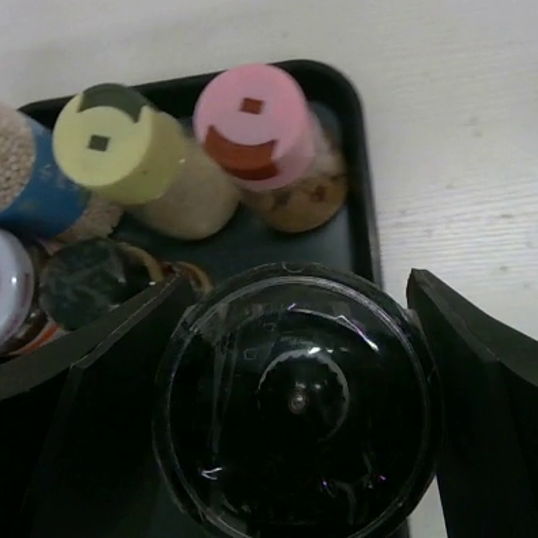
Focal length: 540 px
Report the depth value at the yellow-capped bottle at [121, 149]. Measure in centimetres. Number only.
22.5
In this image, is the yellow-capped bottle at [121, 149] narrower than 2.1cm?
no
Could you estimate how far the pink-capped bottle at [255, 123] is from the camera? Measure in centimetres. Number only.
21.8
